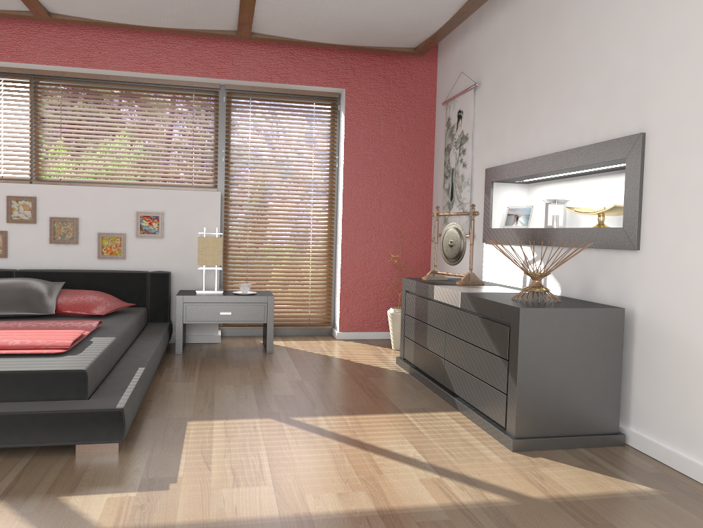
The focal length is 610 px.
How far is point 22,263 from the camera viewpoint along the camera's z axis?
4.54 metres

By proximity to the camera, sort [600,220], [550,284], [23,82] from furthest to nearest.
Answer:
1. [23,82]
2. [550,284]
3. [600,220]

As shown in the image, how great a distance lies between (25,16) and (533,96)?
3.53 m

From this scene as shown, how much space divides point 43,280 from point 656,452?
370 cm

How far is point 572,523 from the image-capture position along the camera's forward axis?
193cm

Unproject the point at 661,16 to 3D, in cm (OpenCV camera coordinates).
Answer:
(130, -104, 256)

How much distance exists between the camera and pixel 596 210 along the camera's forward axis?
306 cm

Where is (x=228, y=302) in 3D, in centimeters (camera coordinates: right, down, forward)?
(-90, 28, 443)

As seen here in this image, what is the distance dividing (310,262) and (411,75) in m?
1.81

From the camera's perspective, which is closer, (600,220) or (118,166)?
(600,220)

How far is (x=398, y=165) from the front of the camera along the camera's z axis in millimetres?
5206

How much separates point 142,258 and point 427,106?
2.67 m

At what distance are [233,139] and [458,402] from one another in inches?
120

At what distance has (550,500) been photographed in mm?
2095

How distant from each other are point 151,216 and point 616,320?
3.45m

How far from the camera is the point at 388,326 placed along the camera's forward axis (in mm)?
5264

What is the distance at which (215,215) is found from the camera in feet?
15.8

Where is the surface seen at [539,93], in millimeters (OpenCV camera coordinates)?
(1093, -989, 3531)

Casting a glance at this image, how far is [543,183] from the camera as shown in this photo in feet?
13.0

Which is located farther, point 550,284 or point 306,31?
point 306,31

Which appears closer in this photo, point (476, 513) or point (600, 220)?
point (476, 513)

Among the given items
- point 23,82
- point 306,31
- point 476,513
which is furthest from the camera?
point 23,82

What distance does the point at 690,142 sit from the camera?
2389mm
